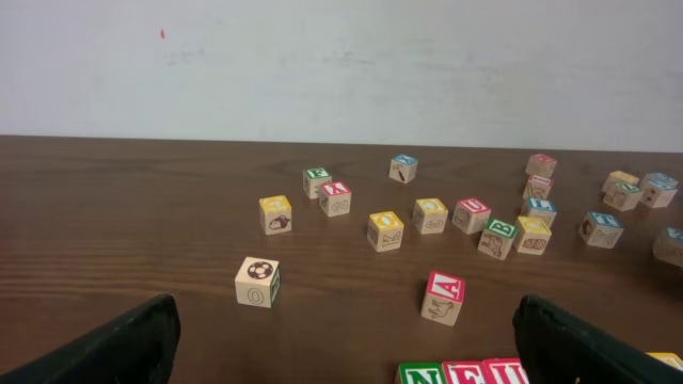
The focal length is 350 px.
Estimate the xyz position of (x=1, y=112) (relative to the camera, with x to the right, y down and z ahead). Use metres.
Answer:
(-0.553, -0.129, 0.555)

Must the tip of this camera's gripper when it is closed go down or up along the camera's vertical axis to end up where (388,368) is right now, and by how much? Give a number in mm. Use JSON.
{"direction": "down", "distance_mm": 100}

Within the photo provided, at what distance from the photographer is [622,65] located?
1.992 ft

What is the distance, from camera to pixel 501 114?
0.634 meters

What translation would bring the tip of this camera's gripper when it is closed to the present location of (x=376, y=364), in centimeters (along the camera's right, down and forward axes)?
(2.5, 9.7, 16.8)

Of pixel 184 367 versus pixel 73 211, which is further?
pixel 73 211

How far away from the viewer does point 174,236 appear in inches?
14.78

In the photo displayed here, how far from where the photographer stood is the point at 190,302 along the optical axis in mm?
301

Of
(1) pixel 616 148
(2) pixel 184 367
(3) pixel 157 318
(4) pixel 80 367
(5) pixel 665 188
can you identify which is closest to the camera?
(4) pixel 80 367

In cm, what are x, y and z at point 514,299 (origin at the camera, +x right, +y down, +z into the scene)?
(16.4, 10.2, 33.1)

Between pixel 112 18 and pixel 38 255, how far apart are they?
36.0cm

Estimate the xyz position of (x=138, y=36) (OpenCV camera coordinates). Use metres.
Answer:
(-0.311, -0.235, 0.517)

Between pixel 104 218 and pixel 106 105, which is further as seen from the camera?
pixel 106 105

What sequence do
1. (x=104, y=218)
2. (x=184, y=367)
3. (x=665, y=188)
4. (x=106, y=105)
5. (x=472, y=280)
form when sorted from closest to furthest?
1. (x=184, y=367)
2. (x=472, y=280)
3. (x=104, y=218)
4. (x=665, y=188)
5. (x=106, y=105)

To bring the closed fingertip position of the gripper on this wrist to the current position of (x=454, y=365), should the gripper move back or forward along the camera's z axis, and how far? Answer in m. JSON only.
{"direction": "forward", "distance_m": 0.140}

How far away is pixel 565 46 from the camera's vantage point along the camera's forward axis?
581mm

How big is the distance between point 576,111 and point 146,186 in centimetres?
73.8

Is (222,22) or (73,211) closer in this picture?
(73,211)

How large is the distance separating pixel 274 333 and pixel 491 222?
0.257 m

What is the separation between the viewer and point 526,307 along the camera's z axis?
8.7cm

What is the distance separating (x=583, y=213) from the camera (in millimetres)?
474

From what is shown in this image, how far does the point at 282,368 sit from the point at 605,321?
0.957 ft

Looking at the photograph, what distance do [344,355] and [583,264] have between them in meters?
0.293

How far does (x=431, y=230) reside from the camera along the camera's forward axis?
40.8 centimetres

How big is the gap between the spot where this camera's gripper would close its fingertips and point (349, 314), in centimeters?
22.0

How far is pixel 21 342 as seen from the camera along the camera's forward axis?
258mm

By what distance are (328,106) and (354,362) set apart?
43.7cm
